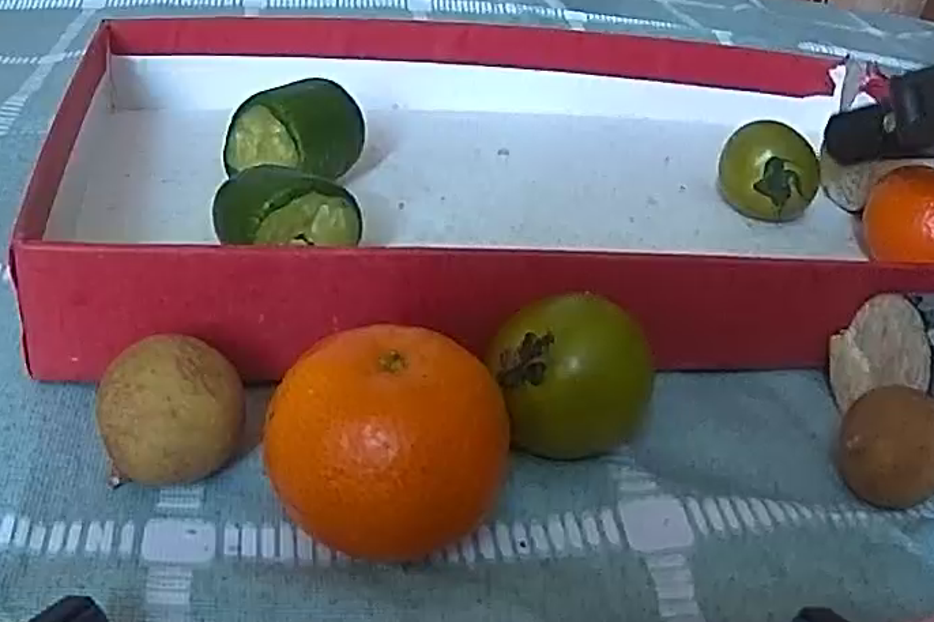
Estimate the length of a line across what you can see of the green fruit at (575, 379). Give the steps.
Real size: about 3.2 cm
Opposite edges: (551, 297), (598, 453)
Size in pixels = sqrt((598 - 551)^2 + (453 - 297)^2) = 163 px
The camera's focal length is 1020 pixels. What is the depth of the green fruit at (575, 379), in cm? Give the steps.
Depth = focal length * real size / size in pixels = 1020 * 3.2 / 163 = 20.0 cm
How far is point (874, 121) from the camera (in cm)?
27.6
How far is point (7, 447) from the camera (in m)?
0.190
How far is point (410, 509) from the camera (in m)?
0.162
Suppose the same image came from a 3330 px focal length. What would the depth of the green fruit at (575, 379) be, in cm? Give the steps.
Depth = focal length * real size / size in pixels = 3330 * 3.2 / 163 = 65.4 cm
